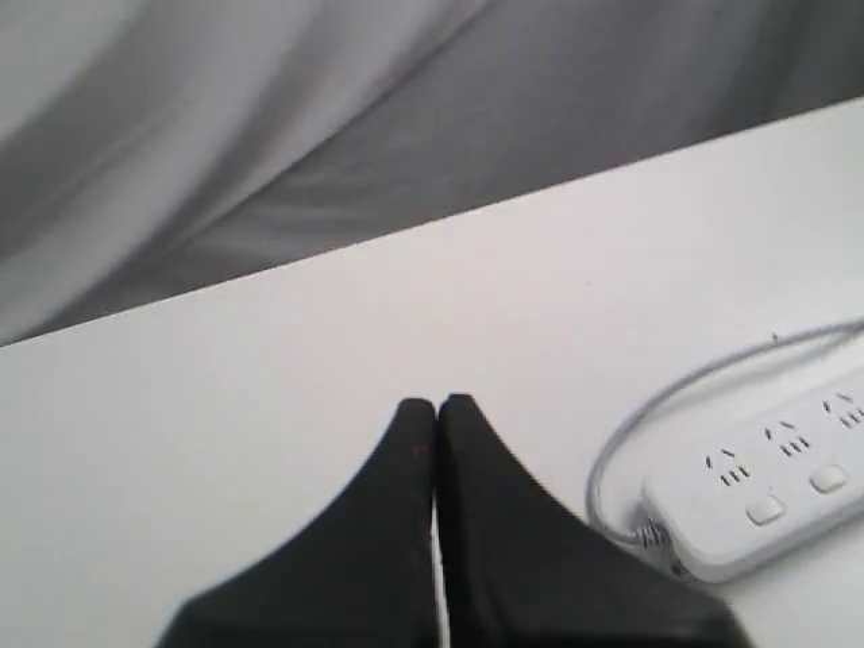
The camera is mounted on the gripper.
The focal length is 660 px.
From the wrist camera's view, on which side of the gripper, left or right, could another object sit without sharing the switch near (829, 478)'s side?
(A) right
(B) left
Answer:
B
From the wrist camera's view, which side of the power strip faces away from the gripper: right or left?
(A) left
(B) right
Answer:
B
